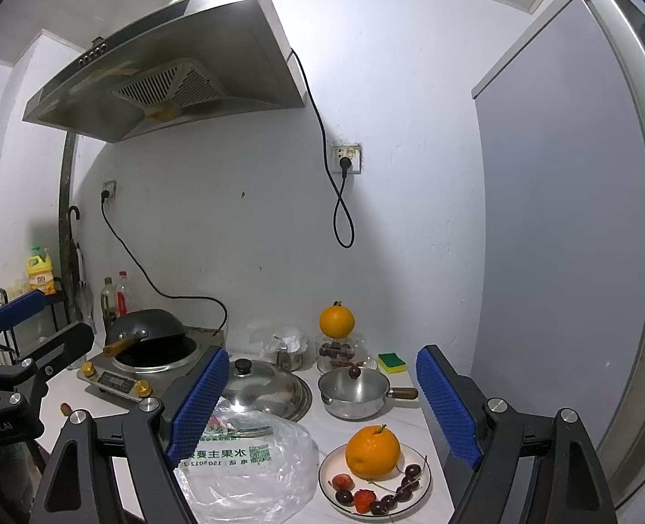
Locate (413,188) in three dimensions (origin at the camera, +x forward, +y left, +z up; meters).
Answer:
(0.807, -0.280, 0.228)

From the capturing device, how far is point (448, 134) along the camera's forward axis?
2.541ft

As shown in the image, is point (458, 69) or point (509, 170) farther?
point (458, 69)

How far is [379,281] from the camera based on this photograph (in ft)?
2.77

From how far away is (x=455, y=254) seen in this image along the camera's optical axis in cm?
81.1

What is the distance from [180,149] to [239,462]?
98.8cm

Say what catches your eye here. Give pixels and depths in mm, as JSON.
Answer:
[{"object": "plate", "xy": [419, 496], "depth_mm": 293}, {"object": "plastic bag", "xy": [254, 487], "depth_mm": 344}, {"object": "orange", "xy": [373, 451], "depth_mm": 352}]

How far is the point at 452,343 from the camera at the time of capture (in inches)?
32.94

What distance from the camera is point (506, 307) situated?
1.607 feet

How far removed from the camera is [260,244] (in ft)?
2.86

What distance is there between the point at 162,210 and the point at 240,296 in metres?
0.44

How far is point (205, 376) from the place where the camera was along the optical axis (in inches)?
3.55

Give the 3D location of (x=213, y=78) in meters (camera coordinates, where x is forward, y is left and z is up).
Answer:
(0.657, 0.325, 0.554)

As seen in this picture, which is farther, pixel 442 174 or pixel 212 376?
pixel 442 174

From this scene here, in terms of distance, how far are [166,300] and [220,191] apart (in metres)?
0.46

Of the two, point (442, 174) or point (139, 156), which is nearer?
point (442, 174)

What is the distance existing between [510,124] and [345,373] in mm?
687

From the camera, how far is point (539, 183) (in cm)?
36.7
